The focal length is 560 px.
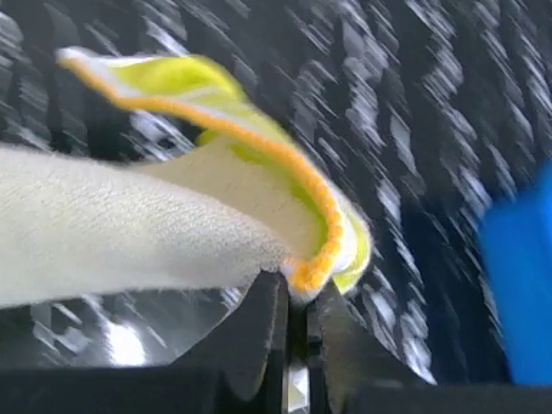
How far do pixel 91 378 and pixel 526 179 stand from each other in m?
0.71

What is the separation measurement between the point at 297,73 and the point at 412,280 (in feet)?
0.78

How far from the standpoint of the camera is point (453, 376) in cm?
57.1

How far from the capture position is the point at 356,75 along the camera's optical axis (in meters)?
0.57

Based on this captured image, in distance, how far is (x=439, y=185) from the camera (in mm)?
601

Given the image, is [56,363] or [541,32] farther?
[541,32]

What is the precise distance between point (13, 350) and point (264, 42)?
0.34 meters

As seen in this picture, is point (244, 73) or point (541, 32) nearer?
point (244, 73)

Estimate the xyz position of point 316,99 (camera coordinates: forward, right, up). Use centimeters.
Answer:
(54.7, 4.0, 10.5)

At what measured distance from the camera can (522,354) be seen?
1.893 ft

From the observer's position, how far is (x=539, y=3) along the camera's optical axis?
0.73 meters

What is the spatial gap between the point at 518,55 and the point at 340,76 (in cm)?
28.3

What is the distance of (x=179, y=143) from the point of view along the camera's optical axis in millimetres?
479

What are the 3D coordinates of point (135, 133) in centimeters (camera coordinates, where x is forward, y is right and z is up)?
(46.4, -11.5, 6.0)

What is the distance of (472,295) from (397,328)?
108 millimetres

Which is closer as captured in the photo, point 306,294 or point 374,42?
point 306,294

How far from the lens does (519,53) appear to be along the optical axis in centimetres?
69.6

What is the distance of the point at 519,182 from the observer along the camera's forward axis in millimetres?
658

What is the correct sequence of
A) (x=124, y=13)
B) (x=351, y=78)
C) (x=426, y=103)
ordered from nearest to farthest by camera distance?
(x=124, y=13)
(x=351, y=78)
(x=426, y=103)

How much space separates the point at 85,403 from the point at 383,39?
1.999 ft

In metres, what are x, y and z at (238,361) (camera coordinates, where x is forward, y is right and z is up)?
(0.082, -0.005, -0.023)

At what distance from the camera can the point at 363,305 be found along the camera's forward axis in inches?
21.05

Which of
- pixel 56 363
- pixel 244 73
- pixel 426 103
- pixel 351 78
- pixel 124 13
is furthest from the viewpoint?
pixel 426 103
